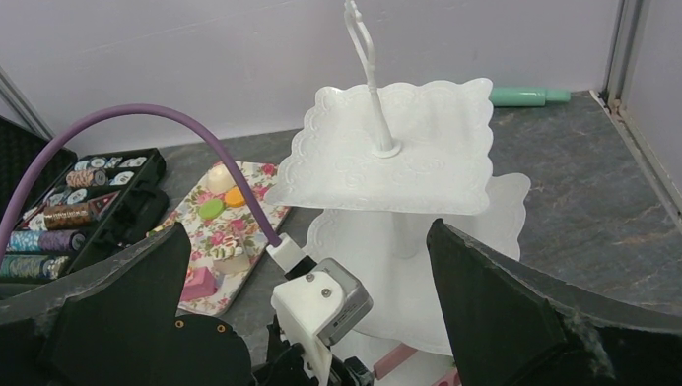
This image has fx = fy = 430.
The estimated depth of point 622,6 from the camera is 65.2 centimetres.
Point 636,230 and point 364,214 sit about 33.0 centimetres from each other.
From the viewpoint of this photo, point 362,377 is 27.6 centimetres away.
